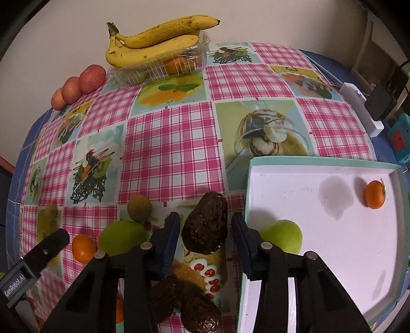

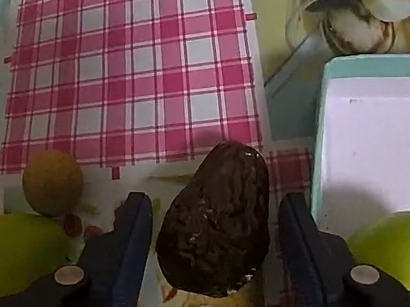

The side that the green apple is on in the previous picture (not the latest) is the right.
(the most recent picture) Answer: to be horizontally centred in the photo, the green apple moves left.
